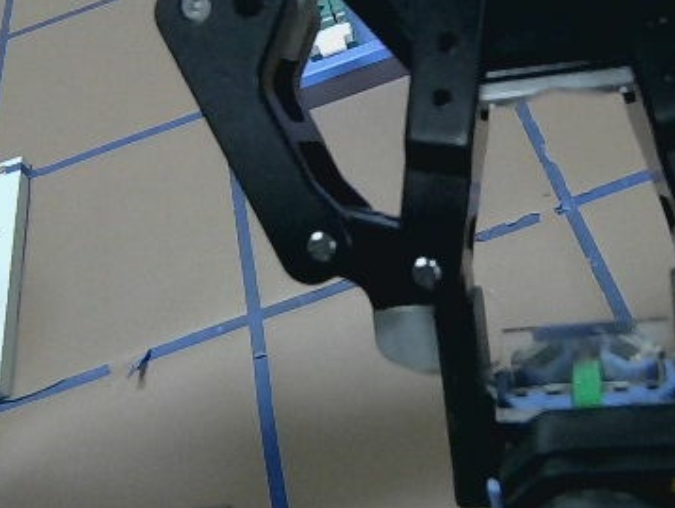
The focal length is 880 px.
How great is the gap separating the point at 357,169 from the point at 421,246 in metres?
0.533

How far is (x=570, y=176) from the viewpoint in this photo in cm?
62.0

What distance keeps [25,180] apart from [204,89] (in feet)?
2.259

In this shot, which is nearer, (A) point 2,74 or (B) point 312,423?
(B) point 312,423

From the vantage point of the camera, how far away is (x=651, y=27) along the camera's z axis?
0.472 ft

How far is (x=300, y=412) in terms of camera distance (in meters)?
0.579

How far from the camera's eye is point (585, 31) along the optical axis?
0.148 metres

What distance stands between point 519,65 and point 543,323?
42.3cm

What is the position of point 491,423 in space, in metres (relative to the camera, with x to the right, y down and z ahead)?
(0.030, 0.033, 0.168)

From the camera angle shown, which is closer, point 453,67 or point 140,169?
point 453,67

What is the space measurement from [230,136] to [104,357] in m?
0.523

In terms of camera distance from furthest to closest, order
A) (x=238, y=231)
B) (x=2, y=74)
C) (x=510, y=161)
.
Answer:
(x=2, y=74) > (x=238, y=231) > (x=510, y=161)

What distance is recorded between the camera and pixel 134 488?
0.589 m

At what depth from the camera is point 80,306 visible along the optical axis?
0.702 m

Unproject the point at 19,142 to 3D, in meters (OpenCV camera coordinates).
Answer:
(-0.297, -0.105, 0.858)

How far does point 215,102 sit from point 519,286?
436 mm

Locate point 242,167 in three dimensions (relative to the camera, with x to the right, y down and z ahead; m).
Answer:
(-0.018, -0.017, 0.172)

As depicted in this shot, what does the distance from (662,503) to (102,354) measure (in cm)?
56.5

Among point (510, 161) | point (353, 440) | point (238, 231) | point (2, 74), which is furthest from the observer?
point (2, 74)

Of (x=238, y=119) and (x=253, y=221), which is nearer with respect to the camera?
(x=238, y=119)

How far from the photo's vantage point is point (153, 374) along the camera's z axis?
63.9 centimetres

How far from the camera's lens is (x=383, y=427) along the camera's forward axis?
552mm

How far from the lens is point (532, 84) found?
154mm
